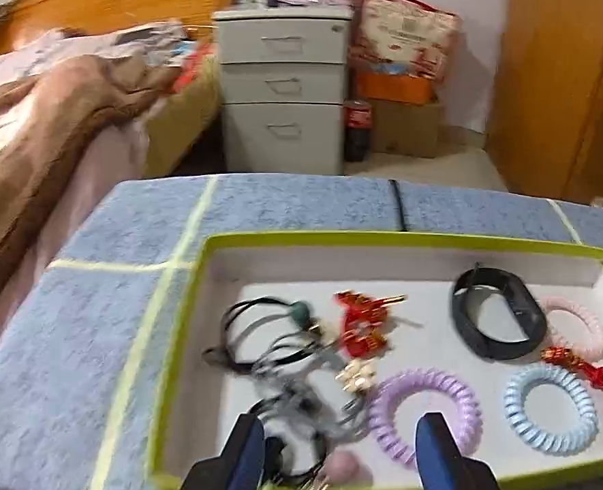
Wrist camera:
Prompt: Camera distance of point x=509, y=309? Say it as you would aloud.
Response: twenty-three centimetres

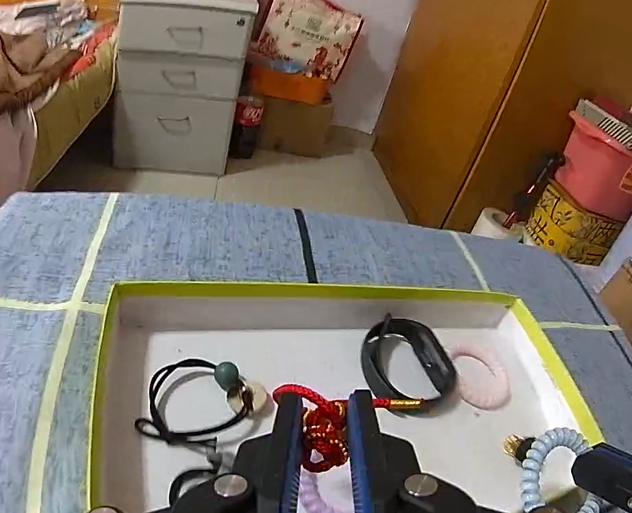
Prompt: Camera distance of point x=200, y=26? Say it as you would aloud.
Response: one hundred two centimetres

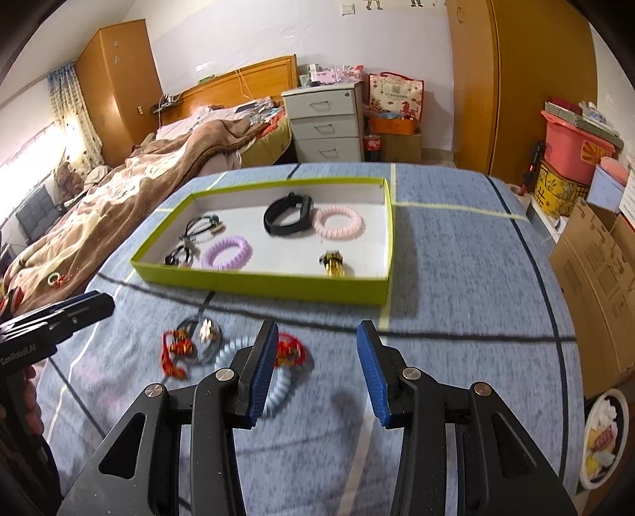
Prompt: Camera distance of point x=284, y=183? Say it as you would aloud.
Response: twenty-nine centimetres

